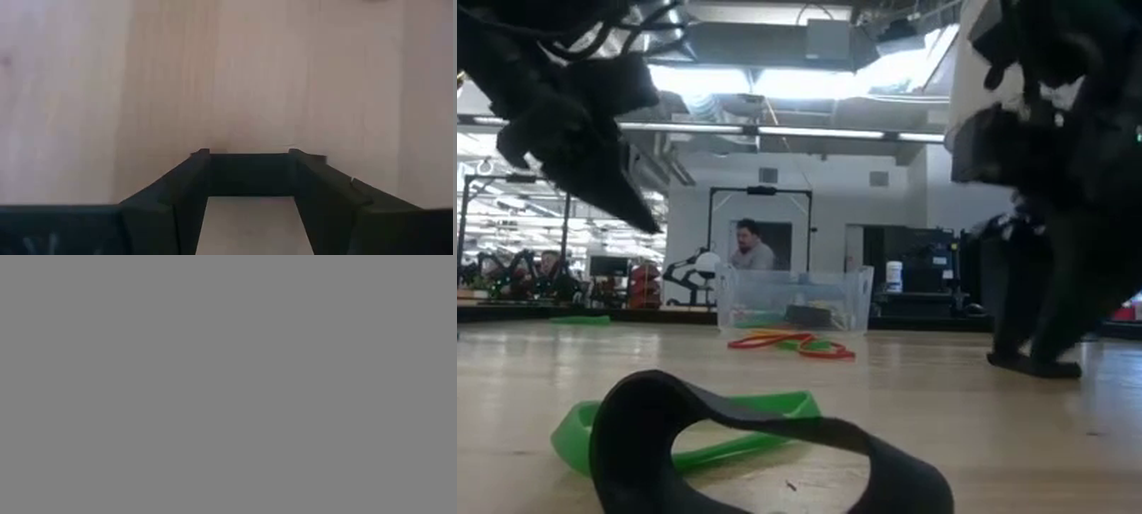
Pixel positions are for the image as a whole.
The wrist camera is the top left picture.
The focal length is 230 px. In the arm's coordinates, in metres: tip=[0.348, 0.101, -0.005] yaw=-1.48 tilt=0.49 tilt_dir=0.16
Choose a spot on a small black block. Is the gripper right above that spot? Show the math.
Small black block: pixel (249, 175)
Where the gripper would land: (247, 166)
Offset right in the image: about 0.001 m
Offset up in the image: about -0.004 m
Image right, in the arm's axes = (cos(yaw), sin(yaw)) = (cos(-1.48), sin(-1.48)) = (0.091, -0.996)
Image up, in the arm's axes = (-sin(yaw), cos(yaw)) = (0.996, 0.091)
Move = offset right * image right + offset up * image up = 0.001 * (0.091, -0.996) + (-0.004) * (0.996, 0.091) = (-0.004, -0.001) m
New position = tip + move = (0.348, 0.101) + (-0.004, -0.001) = (0.344, 0.100) m
Distance to move = sqrt((-0.004)^2 + (-0.001)^2) = 0.004 m
Lined up (within 0.02 m)? 0.004 < 0.02, so yes
